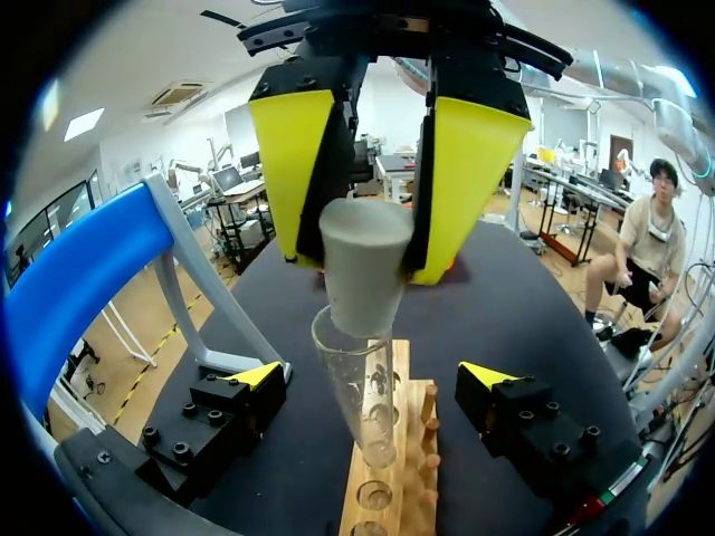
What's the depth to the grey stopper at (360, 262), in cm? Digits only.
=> 6.6
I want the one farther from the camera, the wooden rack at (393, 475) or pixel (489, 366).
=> pixel (489, 366)
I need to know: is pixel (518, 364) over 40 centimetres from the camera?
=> No.
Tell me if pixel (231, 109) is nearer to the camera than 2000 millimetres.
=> No.
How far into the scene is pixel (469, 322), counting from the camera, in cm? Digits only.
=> 32.7
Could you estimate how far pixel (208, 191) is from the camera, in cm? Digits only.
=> 255.3
